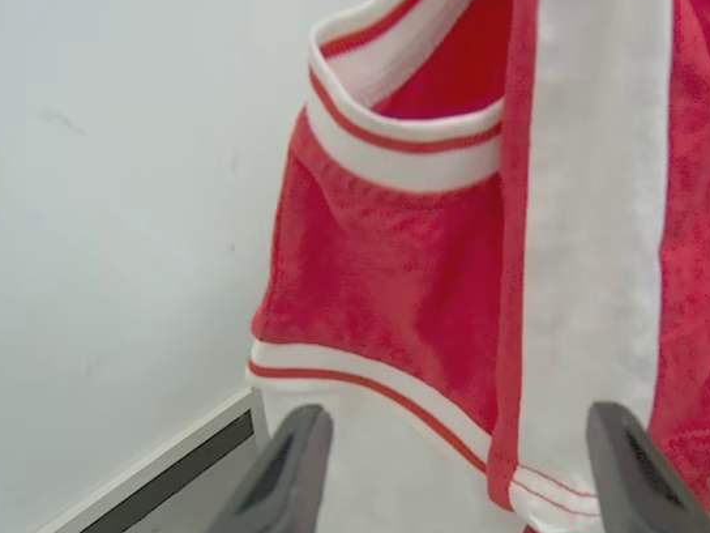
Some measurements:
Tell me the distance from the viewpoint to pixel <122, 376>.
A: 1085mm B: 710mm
B
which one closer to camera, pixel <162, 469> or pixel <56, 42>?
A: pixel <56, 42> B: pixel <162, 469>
A
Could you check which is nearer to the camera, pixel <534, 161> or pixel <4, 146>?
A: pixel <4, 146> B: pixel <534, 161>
B
